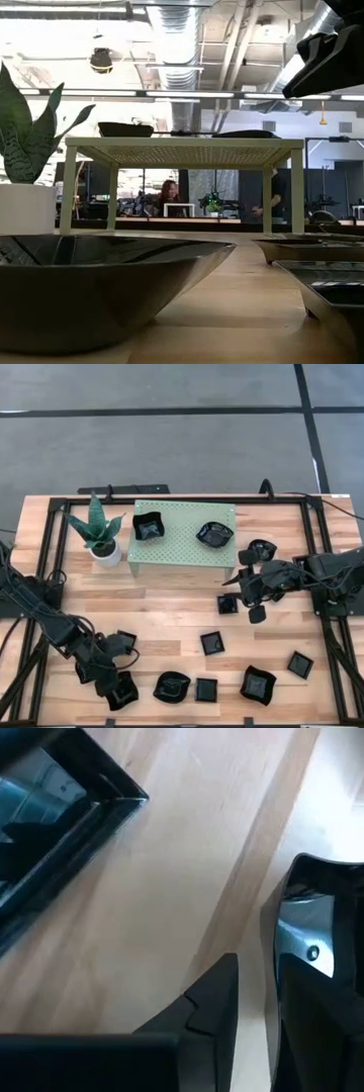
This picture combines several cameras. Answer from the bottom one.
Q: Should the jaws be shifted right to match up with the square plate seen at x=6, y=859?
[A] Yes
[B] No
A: [B] No
